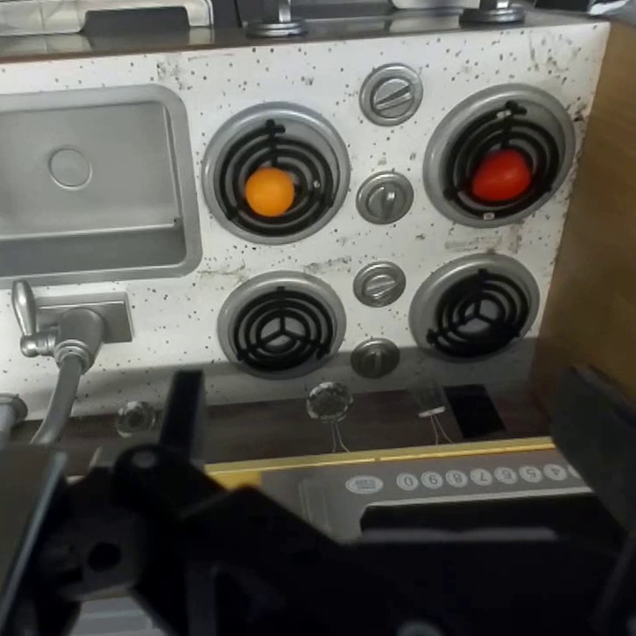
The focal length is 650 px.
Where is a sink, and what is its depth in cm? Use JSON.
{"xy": [88, 211], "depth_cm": 67.3}
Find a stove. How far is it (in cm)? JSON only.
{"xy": [283, 328], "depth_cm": 66.3}
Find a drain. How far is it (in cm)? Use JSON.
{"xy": [71, 169], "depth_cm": 64.7}
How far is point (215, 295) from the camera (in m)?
0.65
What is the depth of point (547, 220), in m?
0.62
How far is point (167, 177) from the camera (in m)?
0.65
